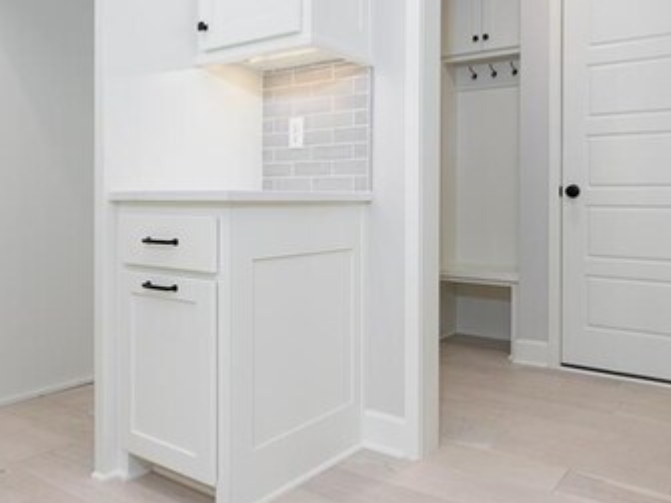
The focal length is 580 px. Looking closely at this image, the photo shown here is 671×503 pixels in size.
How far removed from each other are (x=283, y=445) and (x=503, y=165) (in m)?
2.54

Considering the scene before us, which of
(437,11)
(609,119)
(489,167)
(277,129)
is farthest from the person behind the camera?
(489,167)

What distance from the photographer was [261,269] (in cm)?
172

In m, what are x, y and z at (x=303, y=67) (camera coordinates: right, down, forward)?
(-0.12, -0.72, 2.23)

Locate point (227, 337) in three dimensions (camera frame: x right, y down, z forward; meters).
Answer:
(-0.28, 0.22, 1.63)

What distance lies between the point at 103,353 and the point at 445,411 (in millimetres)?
1352

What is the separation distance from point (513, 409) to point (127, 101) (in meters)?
1.95

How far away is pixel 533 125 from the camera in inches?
122

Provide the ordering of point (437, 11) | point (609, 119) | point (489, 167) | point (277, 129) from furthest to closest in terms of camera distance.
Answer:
point (489, 167) → point (609, 119) → point (277, 129) → point (437, 11)

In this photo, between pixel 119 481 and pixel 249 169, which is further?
pixel 249 169

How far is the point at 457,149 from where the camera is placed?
3899 mm

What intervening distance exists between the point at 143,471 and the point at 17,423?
2.56 feet

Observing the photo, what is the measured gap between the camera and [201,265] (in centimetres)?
166

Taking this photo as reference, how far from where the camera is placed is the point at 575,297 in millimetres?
3044

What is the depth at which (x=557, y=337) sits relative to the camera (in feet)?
10.2

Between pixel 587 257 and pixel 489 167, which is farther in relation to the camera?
pixel 489 167

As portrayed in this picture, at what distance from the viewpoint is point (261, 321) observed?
1.73m

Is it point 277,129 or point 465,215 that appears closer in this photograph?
point 277,129

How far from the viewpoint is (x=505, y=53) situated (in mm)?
3388

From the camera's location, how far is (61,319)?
2841mm

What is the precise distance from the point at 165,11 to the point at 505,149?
7.81 ft

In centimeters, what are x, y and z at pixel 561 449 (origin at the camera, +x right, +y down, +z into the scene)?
(82, 71, 205)

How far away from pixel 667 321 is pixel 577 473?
1.30 metres
